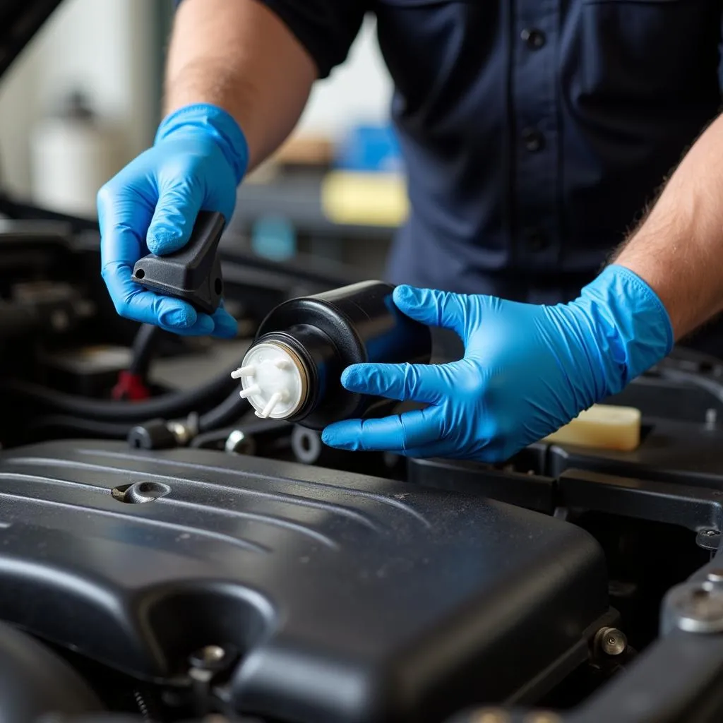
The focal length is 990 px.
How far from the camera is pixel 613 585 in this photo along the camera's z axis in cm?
74

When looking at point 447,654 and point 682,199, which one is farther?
point 682,199

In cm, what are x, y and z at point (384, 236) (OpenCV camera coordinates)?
(8, -44, 345)

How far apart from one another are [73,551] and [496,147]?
0.89 meters

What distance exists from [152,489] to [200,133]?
48 cm

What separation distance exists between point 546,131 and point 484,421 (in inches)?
24.7

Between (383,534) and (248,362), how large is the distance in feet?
0.60

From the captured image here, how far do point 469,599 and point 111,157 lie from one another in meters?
3.64

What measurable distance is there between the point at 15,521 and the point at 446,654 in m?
0.31

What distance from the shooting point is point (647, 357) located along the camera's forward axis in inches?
33.5

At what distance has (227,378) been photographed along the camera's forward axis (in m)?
0.96

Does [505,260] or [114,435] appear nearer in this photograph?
[114,435]

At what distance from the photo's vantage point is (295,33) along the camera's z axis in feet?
4.15

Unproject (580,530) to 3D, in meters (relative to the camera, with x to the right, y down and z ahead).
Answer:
(0.14, 0.11, 0.65)

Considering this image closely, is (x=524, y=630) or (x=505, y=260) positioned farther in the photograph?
(x=505, y=260)

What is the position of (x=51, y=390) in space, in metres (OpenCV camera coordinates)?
(-0.34, 0.03, 1.09)

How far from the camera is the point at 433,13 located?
1272 mm

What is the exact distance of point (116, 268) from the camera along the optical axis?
896 millimetres

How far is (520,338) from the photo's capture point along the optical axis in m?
0.79

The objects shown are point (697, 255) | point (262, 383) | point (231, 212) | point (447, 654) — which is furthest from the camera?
point (231, 212)

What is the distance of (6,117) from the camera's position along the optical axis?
14.0 ft

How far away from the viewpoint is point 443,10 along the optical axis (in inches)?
49.6

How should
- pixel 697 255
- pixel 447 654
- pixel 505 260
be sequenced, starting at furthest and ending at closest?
pixel 505 260 → pixel 697 255 → pixel 447 654
